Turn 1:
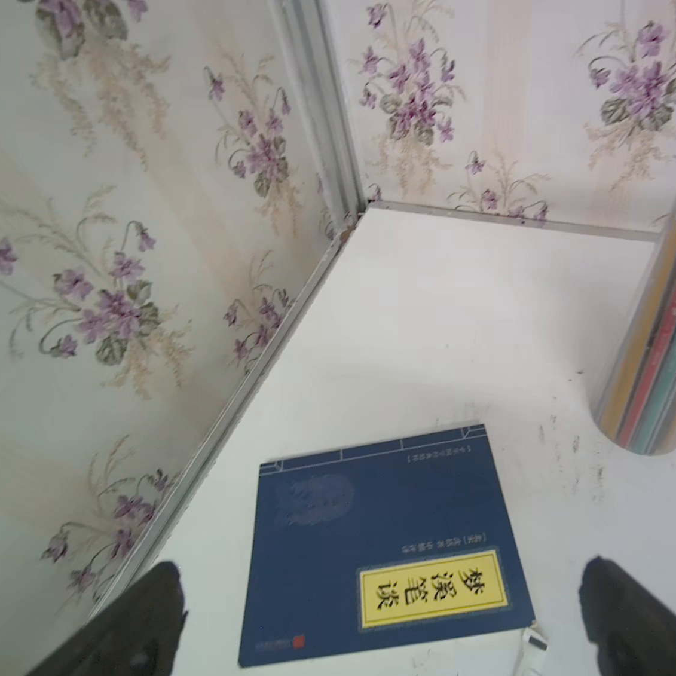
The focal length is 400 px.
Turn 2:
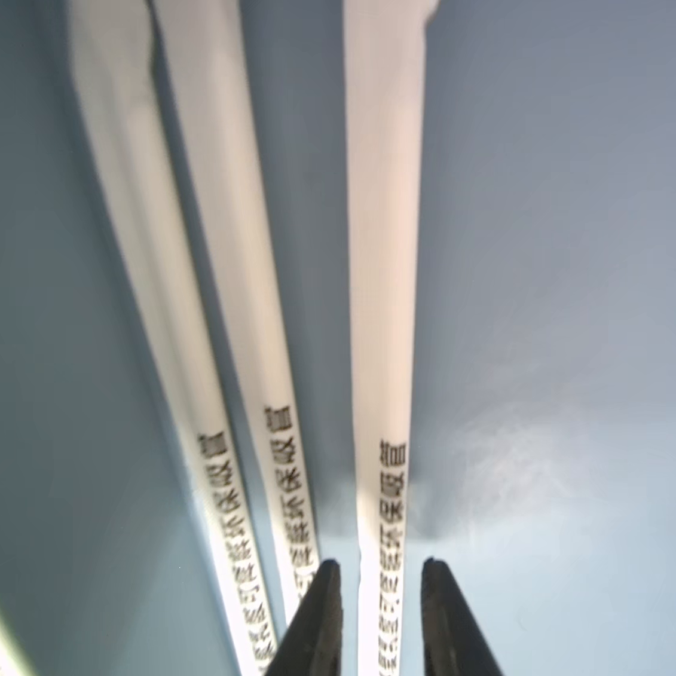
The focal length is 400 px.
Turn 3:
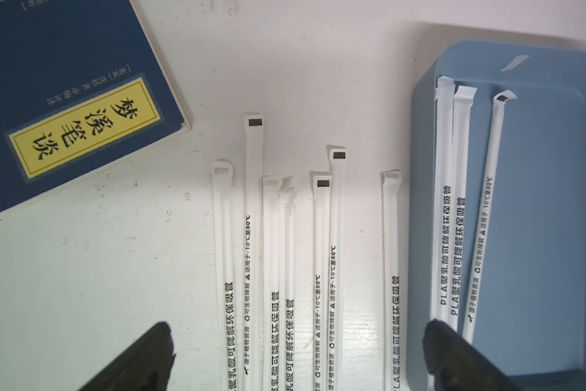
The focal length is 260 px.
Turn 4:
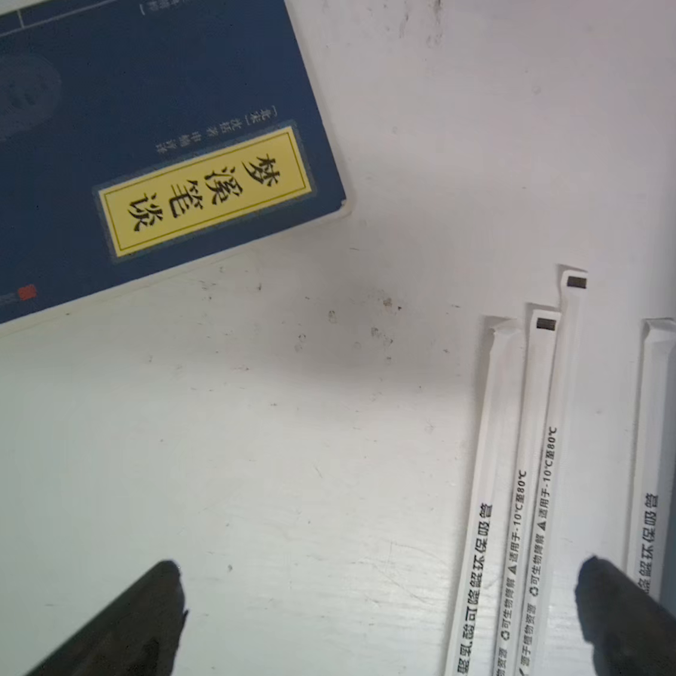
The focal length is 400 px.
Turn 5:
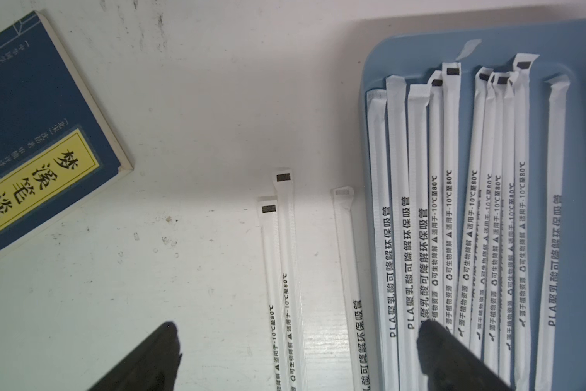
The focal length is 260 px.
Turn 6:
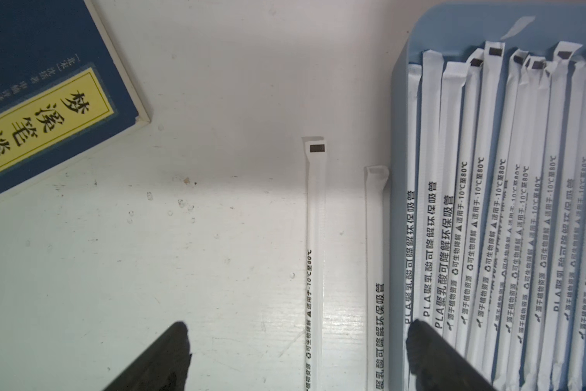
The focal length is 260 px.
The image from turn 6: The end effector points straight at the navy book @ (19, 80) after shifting 18 cm to the left and 7 cm up.
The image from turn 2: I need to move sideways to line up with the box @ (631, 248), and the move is 4 cm to the right.
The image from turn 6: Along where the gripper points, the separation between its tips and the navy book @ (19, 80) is 11 cm.
